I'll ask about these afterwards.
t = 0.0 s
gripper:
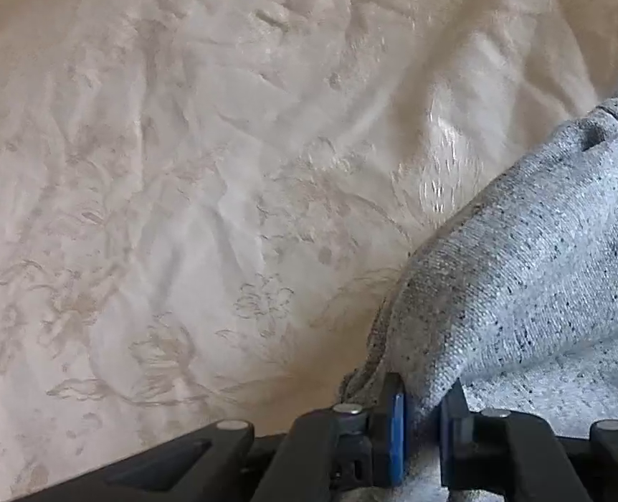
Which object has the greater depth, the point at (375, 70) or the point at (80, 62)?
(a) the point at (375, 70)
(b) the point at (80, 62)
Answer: (b)
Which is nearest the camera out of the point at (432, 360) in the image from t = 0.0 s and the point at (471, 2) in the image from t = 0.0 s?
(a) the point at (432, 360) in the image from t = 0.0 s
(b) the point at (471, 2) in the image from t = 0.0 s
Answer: (a)
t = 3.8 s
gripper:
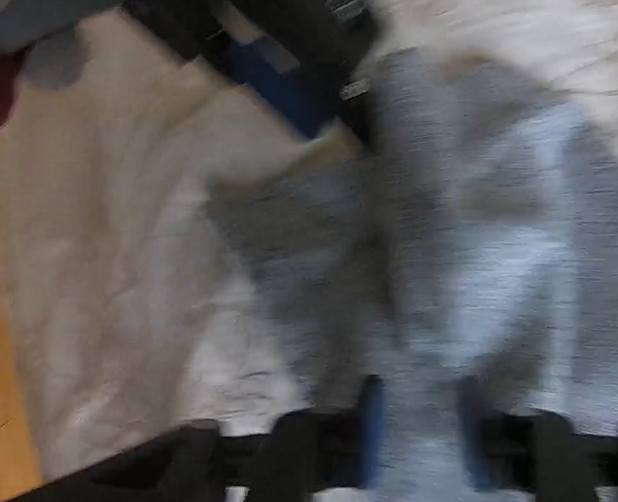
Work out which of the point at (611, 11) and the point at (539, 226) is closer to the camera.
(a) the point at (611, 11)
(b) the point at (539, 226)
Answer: (b)
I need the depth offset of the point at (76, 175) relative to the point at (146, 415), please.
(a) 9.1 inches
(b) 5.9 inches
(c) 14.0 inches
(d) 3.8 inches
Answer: (d)
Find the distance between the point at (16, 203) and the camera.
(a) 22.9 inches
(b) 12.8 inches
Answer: (b)
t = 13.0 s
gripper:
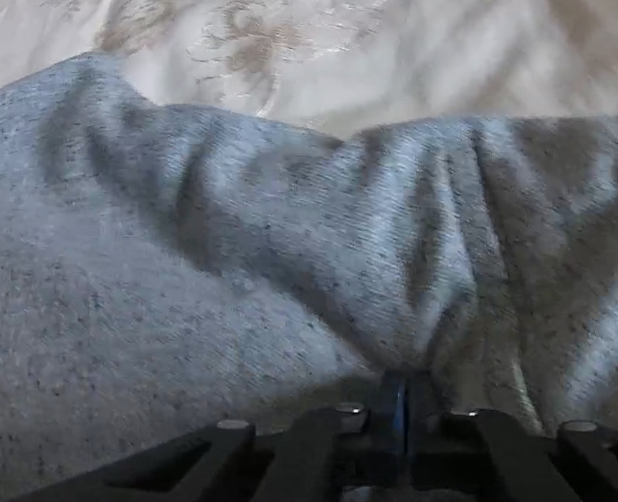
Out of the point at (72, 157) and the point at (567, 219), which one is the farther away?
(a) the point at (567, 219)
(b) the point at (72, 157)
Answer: (b)
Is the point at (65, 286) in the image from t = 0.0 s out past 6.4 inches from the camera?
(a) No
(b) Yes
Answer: (b)
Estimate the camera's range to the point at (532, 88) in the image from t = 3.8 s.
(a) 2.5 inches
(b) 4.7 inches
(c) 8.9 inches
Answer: (c)
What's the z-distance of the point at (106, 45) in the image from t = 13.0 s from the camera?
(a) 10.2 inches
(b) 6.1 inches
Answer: (a)
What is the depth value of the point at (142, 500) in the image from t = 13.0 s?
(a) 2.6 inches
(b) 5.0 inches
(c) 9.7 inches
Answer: (a)
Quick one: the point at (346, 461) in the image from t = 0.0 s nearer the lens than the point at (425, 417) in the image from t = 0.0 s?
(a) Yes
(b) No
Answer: (a)
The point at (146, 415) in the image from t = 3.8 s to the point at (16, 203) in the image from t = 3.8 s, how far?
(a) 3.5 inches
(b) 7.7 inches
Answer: (b)
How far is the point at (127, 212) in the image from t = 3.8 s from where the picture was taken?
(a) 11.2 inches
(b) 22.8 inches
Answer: (a)
